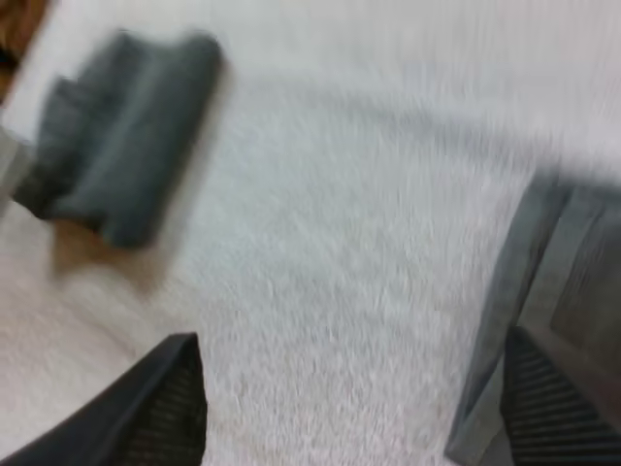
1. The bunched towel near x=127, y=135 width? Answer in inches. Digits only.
4.9
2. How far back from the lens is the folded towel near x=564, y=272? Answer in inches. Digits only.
11.8
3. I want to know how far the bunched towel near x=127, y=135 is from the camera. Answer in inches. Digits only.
17.0
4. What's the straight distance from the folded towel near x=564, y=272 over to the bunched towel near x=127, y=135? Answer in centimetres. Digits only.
30.7
